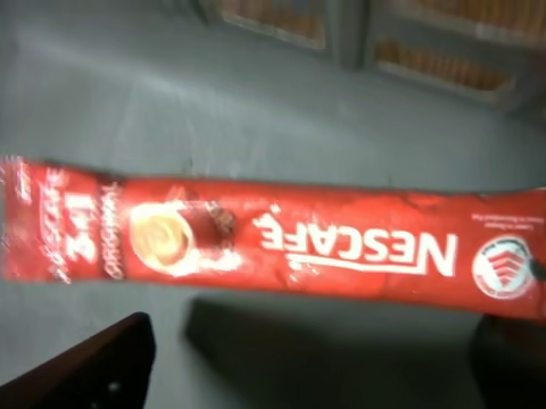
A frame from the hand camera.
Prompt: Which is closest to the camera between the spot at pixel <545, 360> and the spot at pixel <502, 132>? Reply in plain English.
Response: The closer one is the spot at pixel <545, 360>.

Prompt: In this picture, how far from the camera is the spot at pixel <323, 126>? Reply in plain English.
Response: Close to 0.095 metres.

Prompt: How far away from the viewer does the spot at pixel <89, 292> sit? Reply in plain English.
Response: Close to 0.114 metres.

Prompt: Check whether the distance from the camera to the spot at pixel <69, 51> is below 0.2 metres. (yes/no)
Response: Yes.

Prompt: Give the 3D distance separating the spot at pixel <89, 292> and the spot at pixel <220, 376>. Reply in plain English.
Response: Roughly 0.046 metres in a straight line.

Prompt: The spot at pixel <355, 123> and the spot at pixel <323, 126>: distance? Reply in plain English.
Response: That's roughly 0.008 metres.

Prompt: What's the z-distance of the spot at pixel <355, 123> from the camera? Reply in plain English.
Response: Looks like 0.093 metres.

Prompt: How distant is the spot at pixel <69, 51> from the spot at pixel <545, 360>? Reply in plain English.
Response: 0.139 metres

